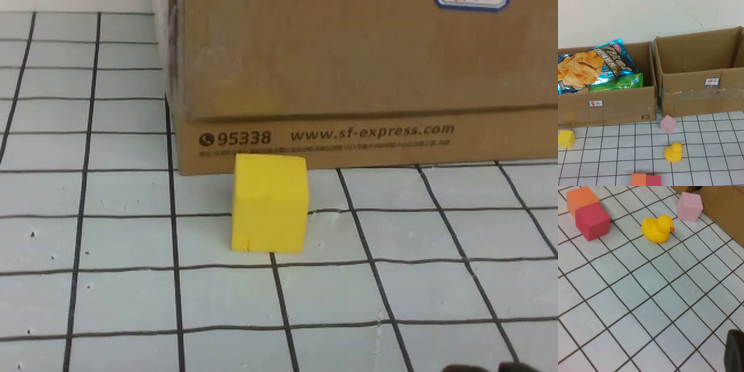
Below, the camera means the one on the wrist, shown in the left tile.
Q: Before I do anything, I need to know how wide the yellow cube seen at x=269, y=200 is. Give it in m.
A: about 0.037m
